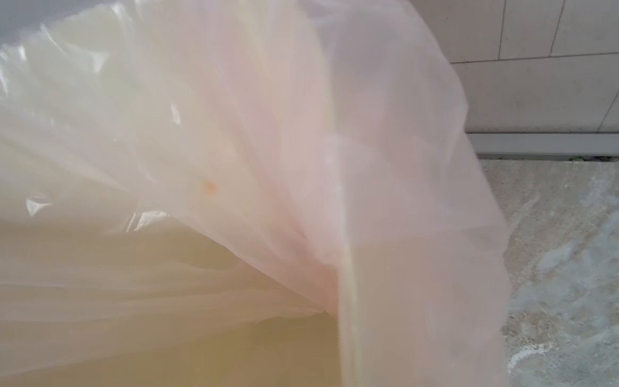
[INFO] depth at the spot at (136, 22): 11.4 centimeters.
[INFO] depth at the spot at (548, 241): 28.4 centimeters.
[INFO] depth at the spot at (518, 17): 25.4 centimeters.
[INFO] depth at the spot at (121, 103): 13.2 centimeters.
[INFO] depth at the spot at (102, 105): 13.3 centimeters.
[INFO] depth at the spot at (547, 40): 26.1 centimeters.
